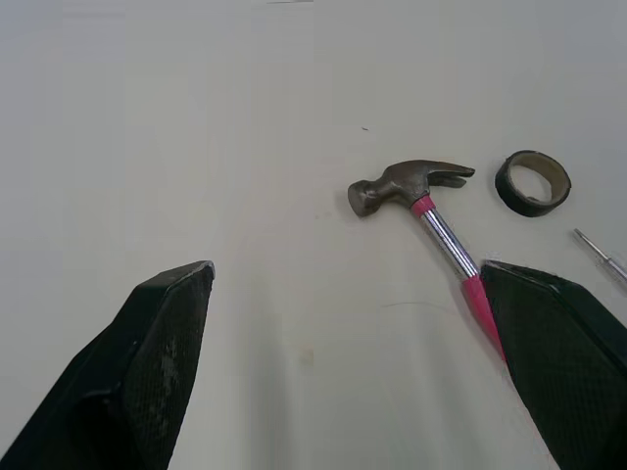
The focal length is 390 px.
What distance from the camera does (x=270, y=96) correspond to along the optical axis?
271 millimetres

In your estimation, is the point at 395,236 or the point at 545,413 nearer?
the point at 545,413

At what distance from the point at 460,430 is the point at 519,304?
0.426ft

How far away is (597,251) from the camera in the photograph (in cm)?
22.7

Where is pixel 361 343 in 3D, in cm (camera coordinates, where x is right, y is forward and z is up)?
(2.3, 20.0, -5.5)

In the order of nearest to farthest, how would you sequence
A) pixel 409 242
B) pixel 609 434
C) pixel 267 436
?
1. pixel 609 434
2. pixel 267 436
3. pixel 409 242

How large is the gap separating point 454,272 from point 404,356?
5.6cm

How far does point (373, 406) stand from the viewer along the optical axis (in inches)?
7.38

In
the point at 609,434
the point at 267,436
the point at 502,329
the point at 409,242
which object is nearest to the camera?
the point at 609,434

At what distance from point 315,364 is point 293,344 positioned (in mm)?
15

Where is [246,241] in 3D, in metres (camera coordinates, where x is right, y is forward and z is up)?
(-0.040, 0.221, -0.002)

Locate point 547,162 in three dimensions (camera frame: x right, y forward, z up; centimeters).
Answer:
(14.5, 23.9, 4.7)

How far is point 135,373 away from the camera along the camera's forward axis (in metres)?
0.059

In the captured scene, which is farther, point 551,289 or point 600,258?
point 600,258

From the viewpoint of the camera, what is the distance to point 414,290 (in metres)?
0.213

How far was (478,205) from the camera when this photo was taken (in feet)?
0.786

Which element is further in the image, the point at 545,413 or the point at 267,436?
the point at 267,436

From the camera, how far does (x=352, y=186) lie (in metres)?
0.223

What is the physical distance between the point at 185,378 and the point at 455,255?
169 mm

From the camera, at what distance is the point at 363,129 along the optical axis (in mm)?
261

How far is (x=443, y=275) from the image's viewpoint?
8.57 inches

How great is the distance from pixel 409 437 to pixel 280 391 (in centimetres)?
6.6

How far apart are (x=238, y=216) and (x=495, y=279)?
0.161 meters
